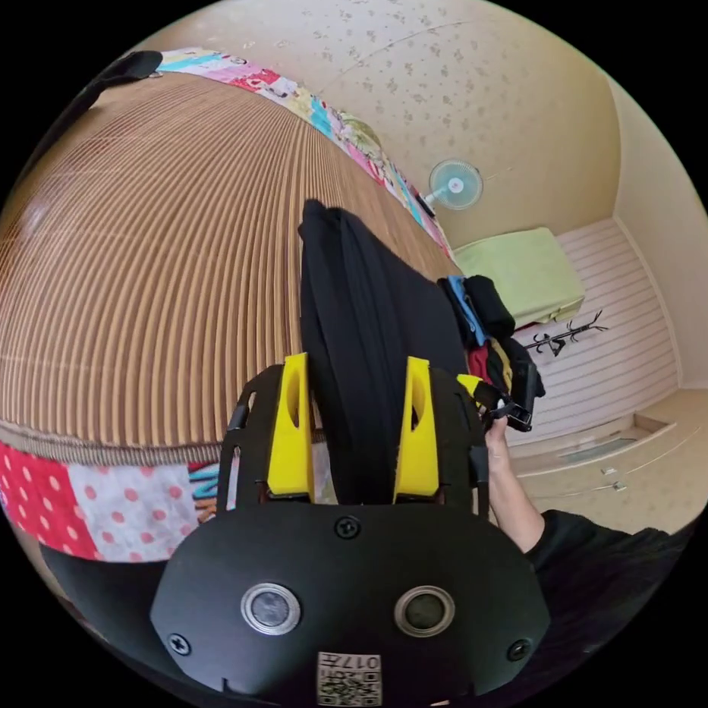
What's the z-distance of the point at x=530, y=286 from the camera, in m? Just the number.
1.49
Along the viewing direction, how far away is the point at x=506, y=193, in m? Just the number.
1.19
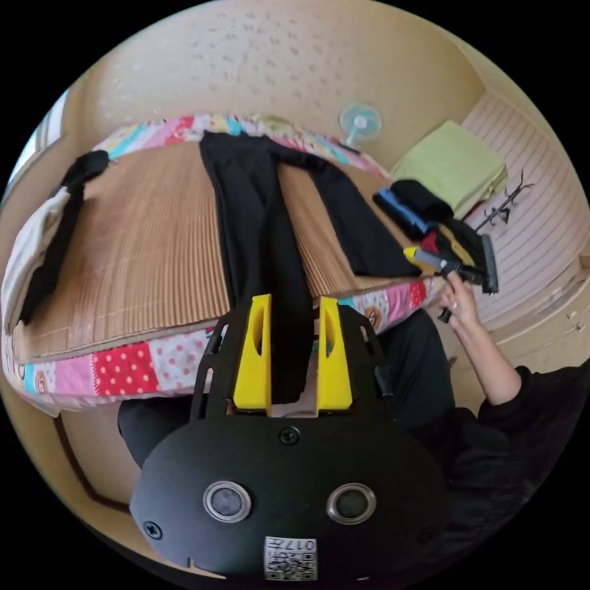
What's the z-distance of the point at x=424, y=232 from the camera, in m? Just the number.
0.52
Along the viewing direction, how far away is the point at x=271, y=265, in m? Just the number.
0.27
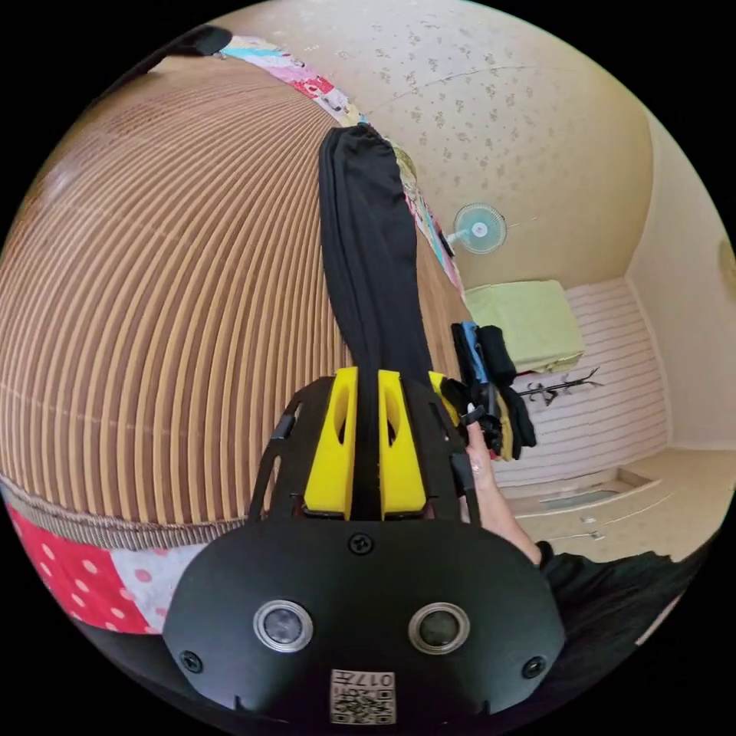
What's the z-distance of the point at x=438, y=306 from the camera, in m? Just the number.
0.60
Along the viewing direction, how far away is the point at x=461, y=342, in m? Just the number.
0.65
